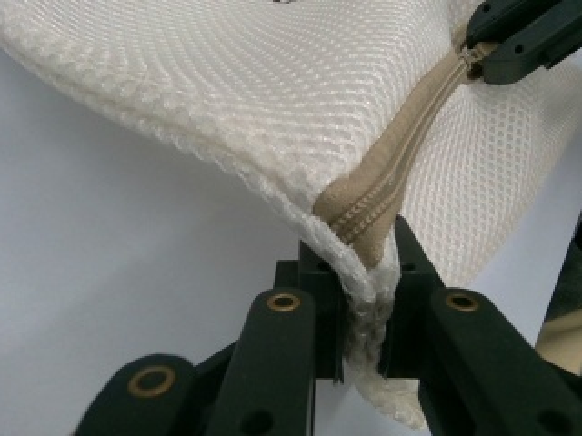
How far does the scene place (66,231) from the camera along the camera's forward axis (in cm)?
11.2

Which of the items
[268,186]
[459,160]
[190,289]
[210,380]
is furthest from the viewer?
[459,160]

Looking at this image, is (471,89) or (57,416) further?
(471,89)

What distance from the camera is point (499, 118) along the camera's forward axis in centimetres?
17.9

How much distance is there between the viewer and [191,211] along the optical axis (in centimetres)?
12.6

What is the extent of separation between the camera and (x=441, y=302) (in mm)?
65

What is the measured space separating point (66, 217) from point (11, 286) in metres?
0.022

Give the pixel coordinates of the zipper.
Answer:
(397,171)

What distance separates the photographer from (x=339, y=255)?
7.7cm

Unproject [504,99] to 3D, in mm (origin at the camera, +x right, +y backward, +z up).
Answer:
(103, -184, 57)

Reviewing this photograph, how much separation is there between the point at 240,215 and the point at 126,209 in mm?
34

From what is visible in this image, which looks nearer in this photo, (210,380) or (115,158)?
(210,380)

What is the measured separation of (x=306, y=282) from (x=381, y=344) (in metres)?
0.020

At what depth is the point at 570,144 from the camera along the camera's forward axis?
21.6 centimetres

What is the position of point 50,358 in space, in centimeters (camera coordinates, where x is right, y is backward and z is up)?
(-5.8, -9.7, -3.4)

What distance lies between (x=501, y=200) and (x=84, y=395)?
15.7 cm

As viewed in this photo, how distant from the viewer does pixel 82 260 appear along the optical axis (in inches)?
4.34

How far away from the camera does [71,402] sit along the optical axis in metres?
0.094
